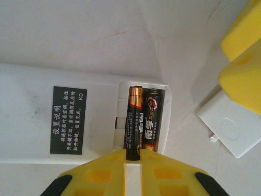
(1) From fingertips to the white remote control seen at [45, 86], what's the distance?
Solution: ~0.063m
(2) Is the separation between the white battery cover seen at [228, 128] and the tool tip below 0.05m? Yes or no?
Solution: no
